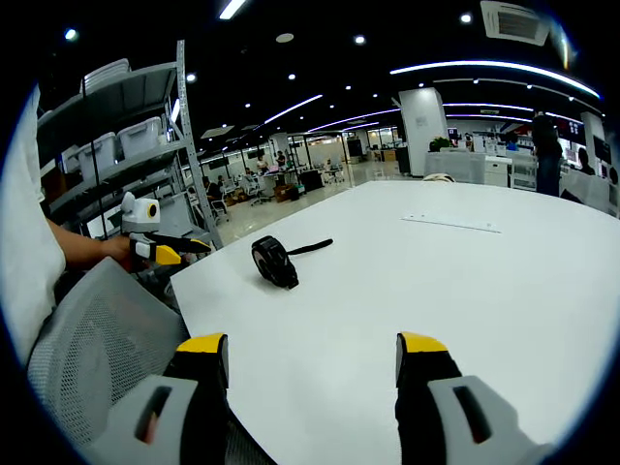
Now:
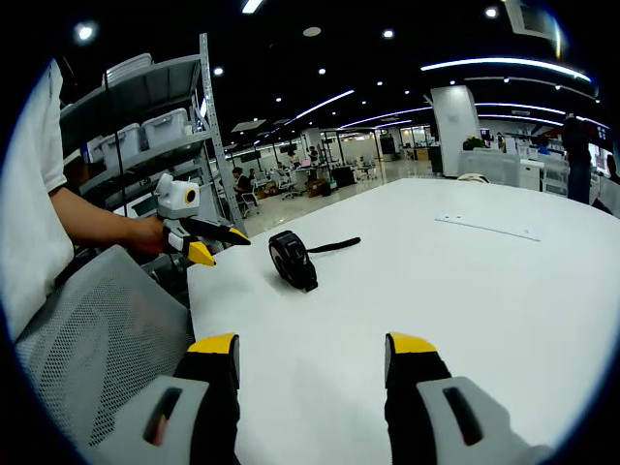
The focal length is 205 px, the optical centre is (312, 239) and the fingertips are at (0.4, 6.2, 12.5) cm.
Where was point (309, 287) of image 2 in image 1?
[291, 285]
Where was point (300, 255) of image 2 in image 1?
[282, 257]
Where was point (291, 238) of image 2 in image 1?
[272, 242]
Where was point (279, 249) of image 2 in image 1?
[263, 253]
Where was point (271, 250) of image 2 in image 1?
[254, 254]
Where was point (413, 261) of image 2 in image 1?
[383, 257]
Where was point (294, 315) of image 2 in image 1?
[279, 314]
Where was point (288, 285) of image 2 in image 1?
[271, 285]
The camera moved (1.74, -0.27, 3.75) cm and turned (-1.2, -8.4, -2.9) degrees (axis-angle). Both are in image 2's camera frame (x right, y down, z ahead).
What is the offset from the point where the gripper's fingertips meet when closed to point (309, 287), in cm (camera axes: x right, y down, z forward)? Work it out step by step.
Same point in image 1: (291, 285)
Lens distortion: small
Without the rotation = (291, 285) rotated by (1.2, 8.4, 2.9) degrees = (319, 280)
Parallax in x = 319 - 309 = 10 px
Pixels from centre = 319 - 312 = 7 px
Depth = (focal length * move right - pixels from centre * move ahead) / parallax = (205 * 1.74 - 7 * 3.75) / 10 = (356.7 - 26.25) / 10 = 330.45 / 10 = 33.0 cm
Right of the camera ≈ -0.6 cm
Down from the camera ≈ 7.9 cm
Offset = (right, down, depth) - fingertips = (-0.6, 7.9, 33.0) - (0.4, 6.2, 12.5) = (-1.0, 1.7, 20.5) cm
Between the fingers? no
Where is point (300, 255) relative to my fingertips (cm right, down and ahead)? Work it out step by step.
Same point in image 1: (282, 257)
Lens distortion: too large to triangulate
Depth by eye ≈ 32.6 cm
Right of the camera = (x - centre x) * depth / focal length = (300 - 312) * 32.6 / 205 = -1.9 cm
Down from the camera = (y - centre y) * depth / focal length = (255 - 239) * 32.6 / 205 = 2.5 cm
Offset = (right, down, depth) - fingertips = (-1.9, 2.5, 32.6) - (0.4, 6.2, 12.5) = (-2.3, -3.7, 20.1) cm
Between the fingers? no
